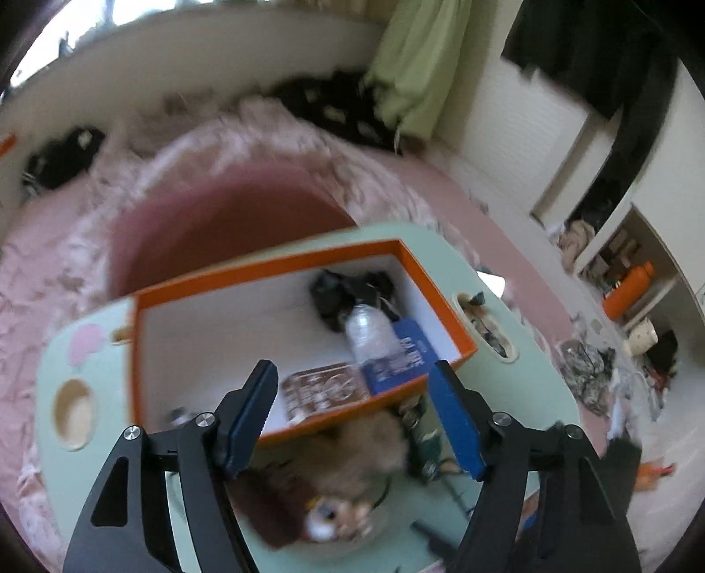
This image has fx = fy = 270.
Looking at the point at (465, 124) and the point at (362, 105), the one further back is the point at (362, 105).
Looking at the point at (439, 166) and the point at (258, 340), the one further back is the point at (439, 166).
Looking at the point at (438, 370) and the point at (144, 325), the one further back is the point at (144, 325).
The distance separating the point at (258, 340) and the point at (144, 325) is roughly 0.108 m.
The 3D distance between the point at (465, 124) and the point at (438, 370) comes to 1.090 m.
